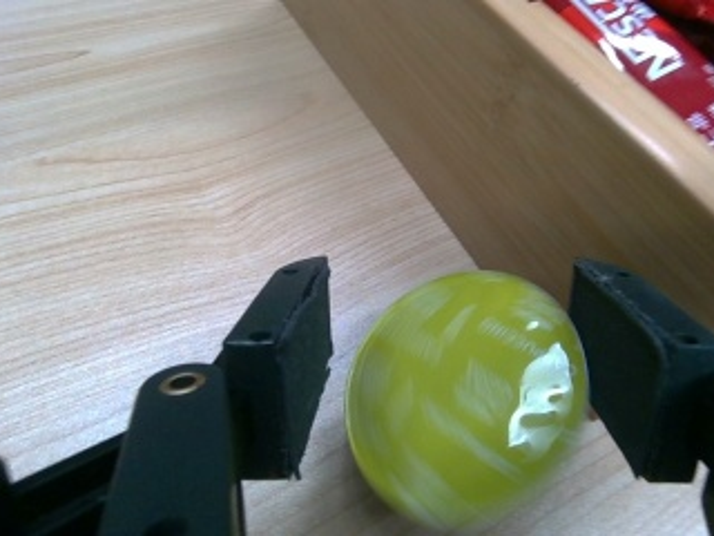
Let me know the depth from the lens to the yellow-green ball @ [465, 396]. 74 mm.
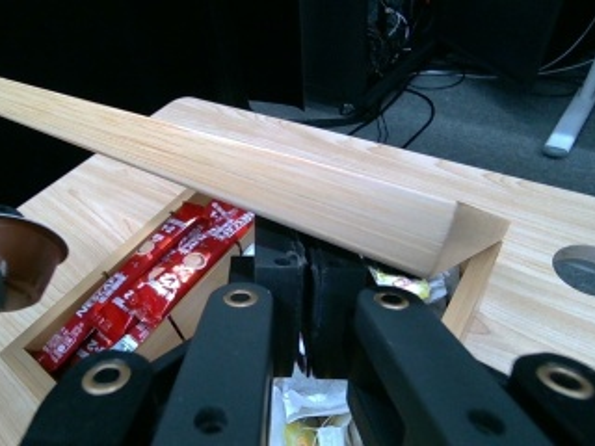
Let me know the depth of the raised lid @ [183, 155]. 89 mm.
